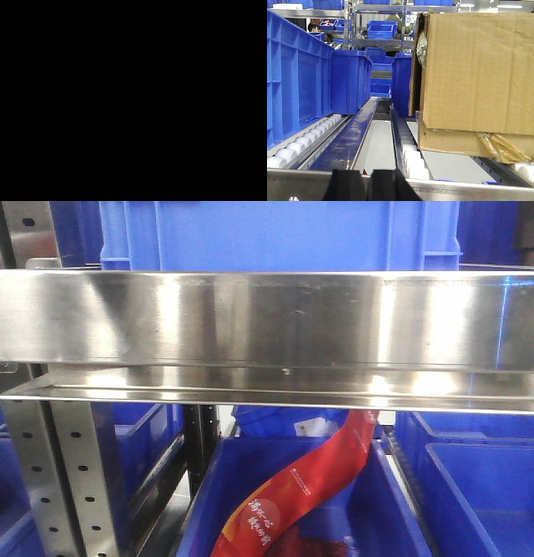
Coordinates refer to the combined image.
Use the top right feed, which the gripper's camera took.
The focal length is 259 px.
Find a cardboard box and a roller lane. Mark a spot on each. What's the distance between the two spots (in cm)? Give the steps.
Cardboard box: at (476, 79), depth ≈ 34.7 cm
Roller lane: at (304, 143), depth ≈ 38.5 cm
Difference across the image ≈ 25.4 cm
Depth difference = 38.5 - 34.7 = 3.8 cm
Straight-line distance = √(difference across the image² + depth difference²) = √(25.4² + 3.8²) = 25.7 cm
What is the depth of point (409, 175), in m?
0.298
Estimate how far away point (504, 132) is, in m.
0.349
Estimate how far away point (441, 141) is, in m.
0.370
